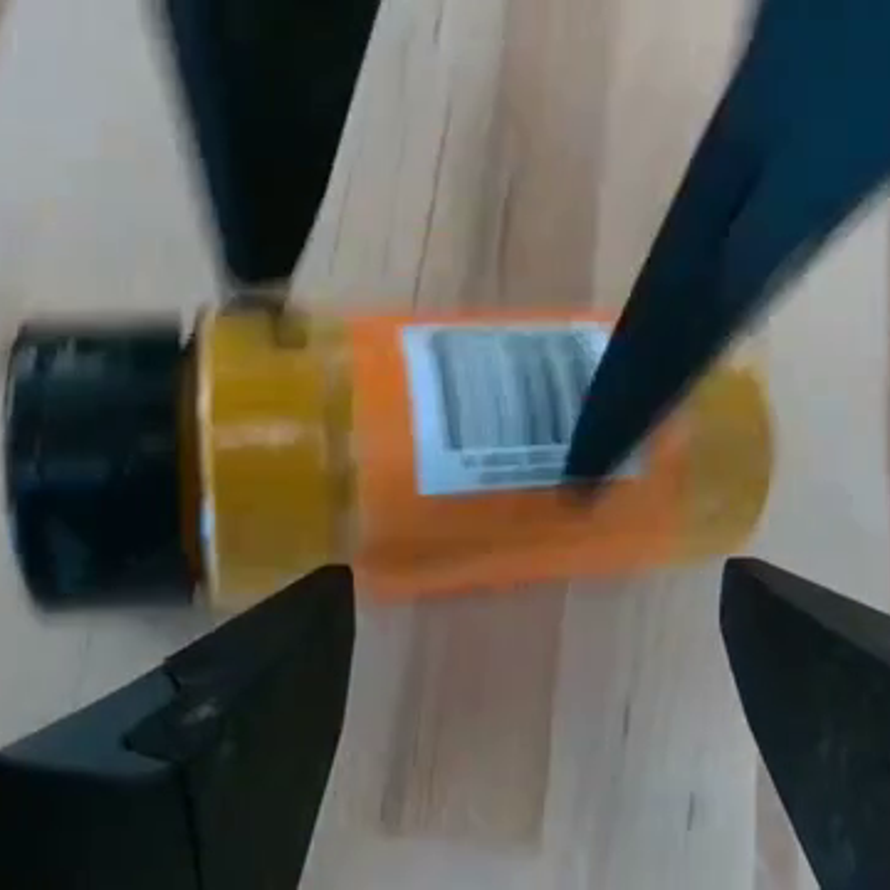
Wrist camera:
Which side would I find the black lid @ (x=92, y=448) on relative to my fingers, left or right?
left

